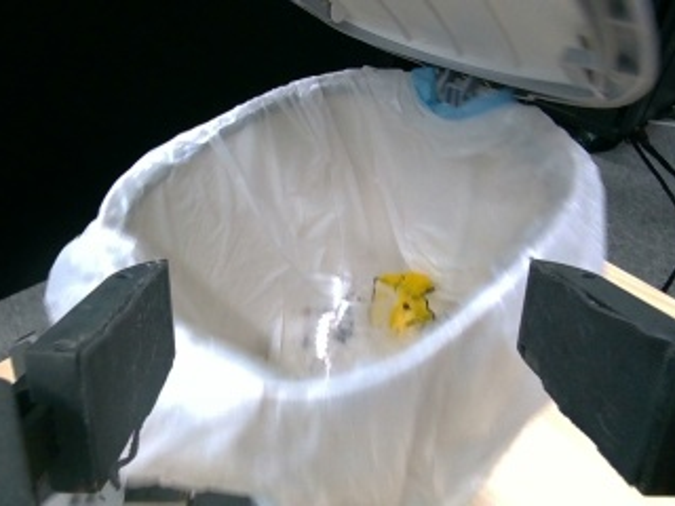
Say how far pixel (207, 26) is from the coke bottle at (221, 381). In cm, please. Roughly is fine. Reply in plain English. No coke bottle in view, so I can't say.
What is the distance between the camera and pixel (406, 466) in cm? Roughly is fine. Reply in plain English. The image puts pixel (406, 466) at a depth of 18 cm.
Is a white liner visible? Yep
Measure the yellow scrap at (406, 298) to pixel (15, 241), straight line. In cm, please. Roughly is fine. Reply in plain English. As the crow flies, the yellow scrap at (406, 298) to pixel (15, 241) is 116 cm.
